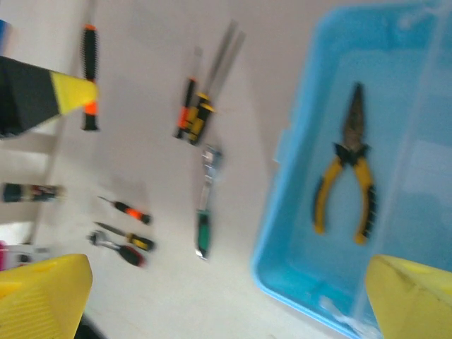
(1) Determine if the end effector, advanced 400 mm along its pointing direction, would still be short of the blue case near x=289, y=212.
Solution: nope
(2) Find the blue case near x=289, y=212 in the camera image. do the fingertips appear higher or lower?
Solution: lower
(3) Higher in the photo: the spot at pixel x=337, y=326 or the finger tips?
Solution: the finger tips
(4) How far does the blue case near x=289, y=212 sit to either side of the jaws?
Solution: right 66 mm
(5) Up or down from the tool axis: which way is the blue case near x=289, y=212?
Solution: down
